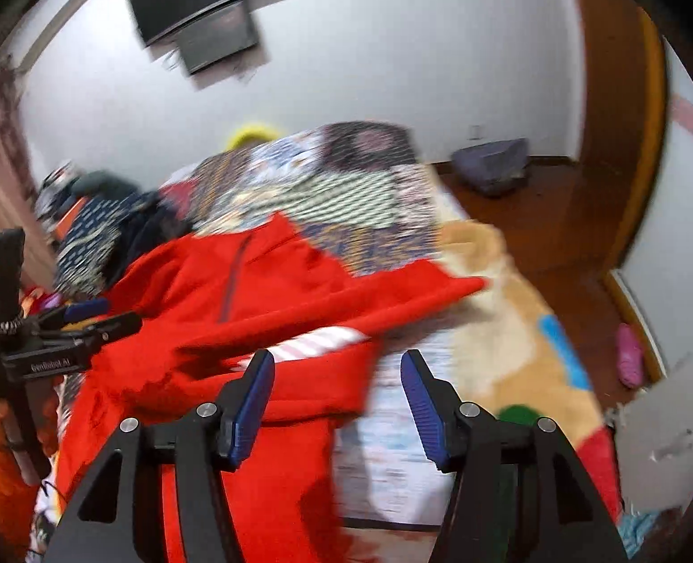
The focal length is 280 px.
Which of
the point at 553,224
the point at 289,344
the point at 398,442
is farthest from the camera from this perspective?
the point at 553,224

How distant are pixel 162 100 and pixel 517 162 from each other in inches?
74.36

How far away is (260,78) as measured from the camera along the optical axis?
40.69 inches

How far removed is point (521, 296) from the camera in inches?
11.11

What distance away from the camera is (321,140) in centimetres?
64.5

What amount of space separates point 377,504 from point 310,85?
4.866ft

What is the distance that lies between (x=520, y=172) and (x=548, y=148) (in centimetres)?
60.7

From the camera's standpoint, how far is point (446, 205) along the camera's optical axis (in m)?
0.51

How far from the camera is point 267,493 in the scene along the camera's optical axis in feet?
0.44

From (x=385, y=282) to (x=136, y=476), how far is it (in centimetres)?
24.4

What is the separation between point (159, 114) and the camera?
1.04 metres

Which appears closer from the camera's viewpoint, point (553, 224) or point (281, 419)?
point (281, 419)

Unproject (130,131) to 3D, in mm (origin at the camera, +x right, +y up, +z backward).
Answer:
(-1241, 890, -1050)

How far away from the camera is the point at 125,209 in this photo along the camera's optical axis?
14.70 inches

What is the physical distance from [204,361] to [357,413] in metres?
0.14

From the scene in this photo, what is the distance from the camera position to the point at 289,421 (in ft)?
0.57

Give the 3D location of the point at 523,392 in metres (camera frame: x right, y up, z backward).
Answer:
(0.150, -0.092, -0.183)

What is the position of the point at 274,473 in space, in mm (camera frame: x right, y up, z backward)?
(-47, -128, -146)

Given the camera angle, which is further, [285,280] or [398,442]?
[285,280]

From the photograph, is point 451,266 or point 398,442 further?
point 451,266

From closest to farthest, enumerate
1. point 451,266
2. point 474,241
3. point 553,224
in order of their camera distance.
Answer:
1. point 451,266
2. point 474,241
3. point 553,224

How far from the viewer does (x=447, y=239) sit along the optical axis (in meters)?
0.35

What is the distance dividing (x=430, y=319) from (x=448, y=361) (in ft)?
0.15
